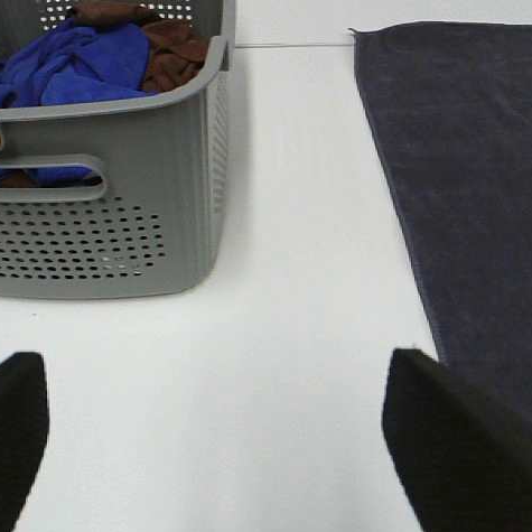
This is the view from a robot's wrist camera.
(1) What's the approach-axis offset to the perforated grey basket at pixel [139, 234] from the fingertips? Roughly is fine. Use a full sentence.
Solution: Measured along the approach axis, the fingertips are short of the perforated grey basket at pixel [139, 234] by 0.26 m.
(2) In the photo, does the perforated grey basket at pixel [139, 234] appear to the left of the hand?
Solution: yes
